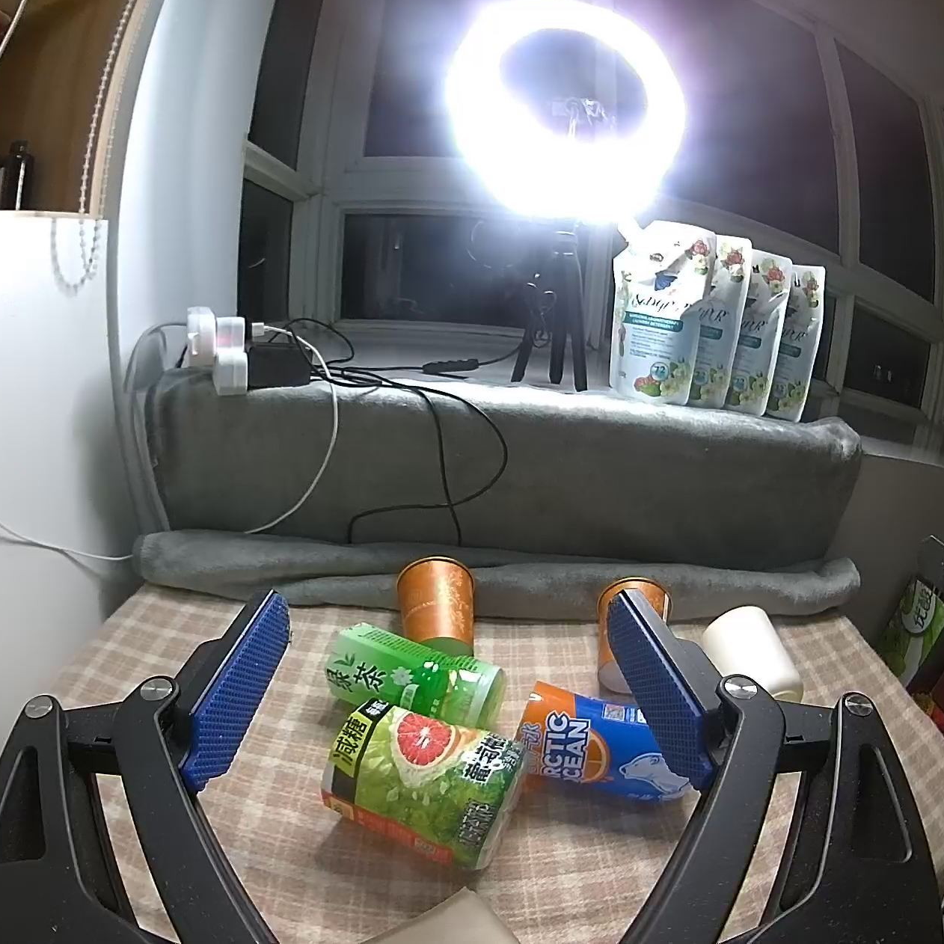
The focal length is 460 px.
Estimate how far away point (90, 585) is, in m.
0.388
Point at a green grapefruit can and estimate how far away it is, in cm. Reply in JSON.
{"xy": [438, 787], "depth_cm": 18.9}
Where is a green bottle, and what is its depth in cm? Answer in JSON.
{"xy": [372, 662], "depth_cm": 30.1}
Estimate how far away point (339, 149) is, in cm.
97.2
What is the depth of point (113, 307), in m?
0.394
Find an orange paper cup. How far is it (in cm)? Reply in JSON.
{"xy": [434, 587], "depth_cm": 38.1}
